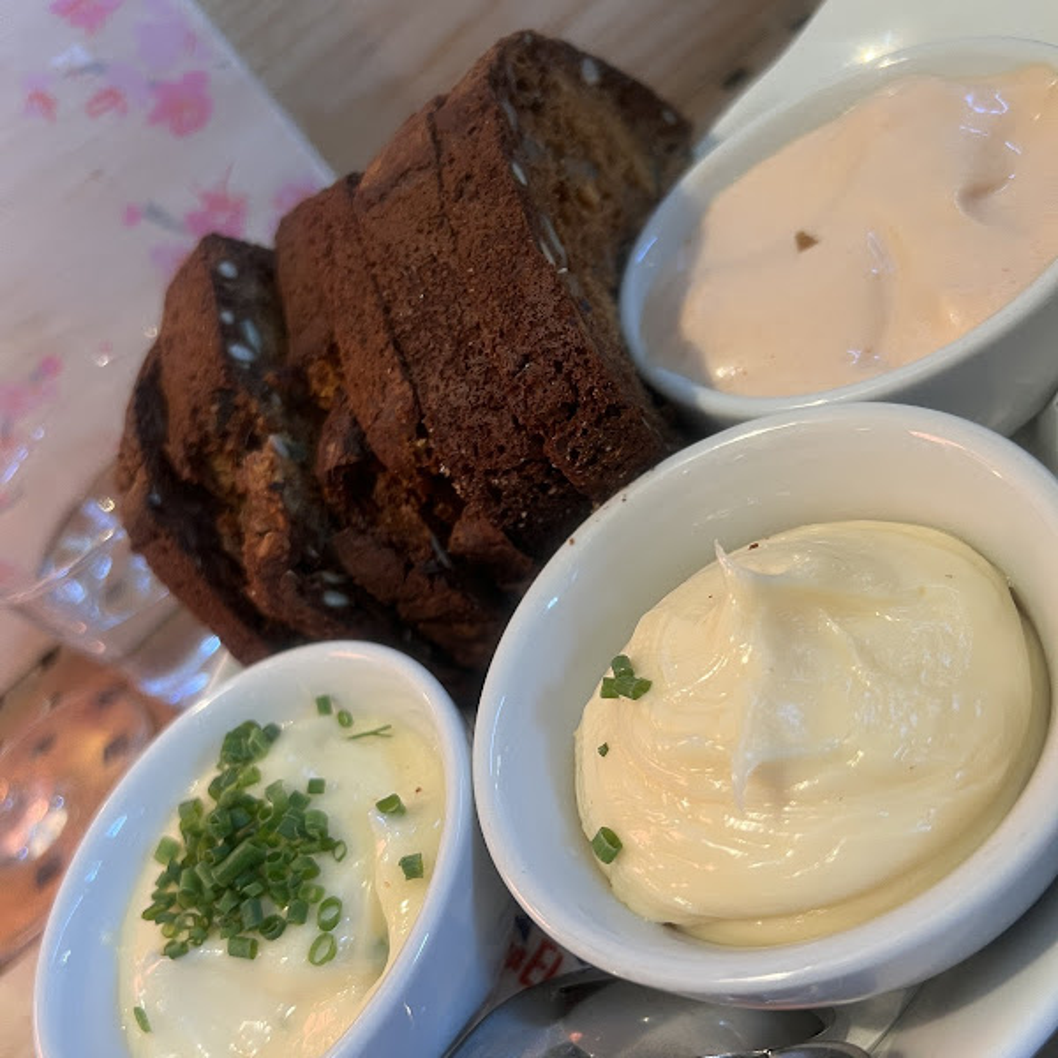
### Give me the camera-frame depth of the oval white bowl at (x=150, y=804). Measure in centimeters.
24.9 cm.

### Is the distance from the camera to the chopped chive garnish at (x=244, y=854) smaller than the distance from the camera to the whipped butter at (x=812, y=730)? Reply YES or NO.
NO.

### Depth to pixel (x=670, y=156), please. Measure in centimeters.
28.8 cm.

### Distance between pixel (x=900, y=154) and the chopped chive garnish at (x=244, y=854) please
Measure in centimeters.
14.2 cm.

